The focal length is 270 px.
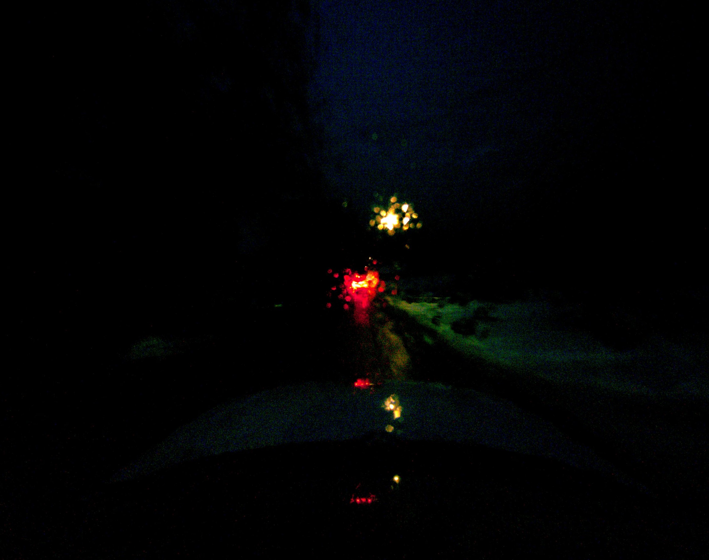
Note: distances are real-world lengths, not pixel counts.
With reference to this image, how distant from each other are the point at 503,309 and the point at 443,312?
246 centimetres

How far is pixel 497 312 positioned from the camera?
9.99 metres

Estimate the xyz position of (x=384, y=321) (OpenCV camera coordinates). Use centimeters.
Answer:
(90, 154, 972)

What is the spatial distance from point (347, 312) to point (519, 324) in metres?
7.02

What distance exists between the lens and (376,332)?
778 centimetres

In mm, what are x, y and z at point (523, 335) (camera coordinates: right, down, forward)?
(3842, 1321, 6230)

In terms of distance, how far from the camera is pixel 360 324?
899 centimetres

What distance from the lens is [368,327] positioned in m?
8.40

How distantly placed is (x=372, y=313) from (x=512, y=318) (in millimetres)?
5528

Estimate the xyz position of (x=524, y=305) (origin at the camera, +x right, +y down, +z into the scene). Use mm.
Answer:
(7492, 1200, 12035)

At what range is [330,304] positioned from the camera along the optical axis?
17406 millimetres

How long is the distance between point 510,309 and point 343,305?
8.69 metres

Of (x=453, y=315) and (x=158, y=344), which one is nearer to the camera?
(x=158, y=344)

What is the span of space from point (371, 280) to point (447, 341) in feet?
218

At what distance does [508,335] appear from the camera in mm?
6289

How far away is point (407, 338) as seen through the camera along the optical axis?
23.0ft

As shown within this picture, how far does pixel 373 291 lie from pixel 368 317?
61.6 m

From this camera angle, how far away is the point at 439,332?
7220 millimetres

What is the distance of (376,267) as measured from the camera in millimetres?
72399
